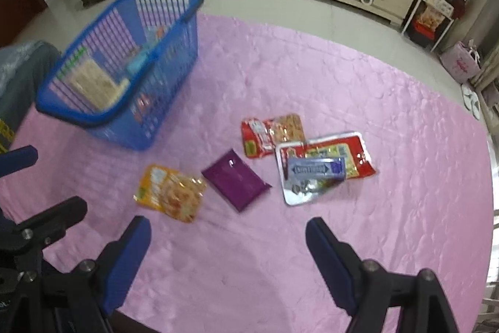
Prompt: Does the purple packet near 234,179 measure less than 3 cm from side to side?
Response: nope

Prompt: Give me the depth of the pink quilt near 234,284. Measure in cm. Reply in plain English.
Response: In camera coordinates, the pink quilt near 234,284 has a depth of 24.2 cm.

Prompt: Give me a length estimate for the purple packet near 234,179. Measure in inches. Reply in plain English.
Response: The maximum extent of the purple packet near 234,179 is roughly 2.7 in.

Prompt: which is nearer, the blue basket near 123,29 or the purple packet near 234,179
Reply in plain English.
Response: Depth-wise, of the blue basket near 123,29 and the purple packet near 234,179, the nearer is the purple packet.

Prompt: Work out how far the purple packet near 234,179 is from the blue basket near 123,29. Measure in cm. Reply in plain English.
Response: Taking depth into account, the purple packet near 234,179 and the blue basket near 123,29 are 33.5 cm apart.

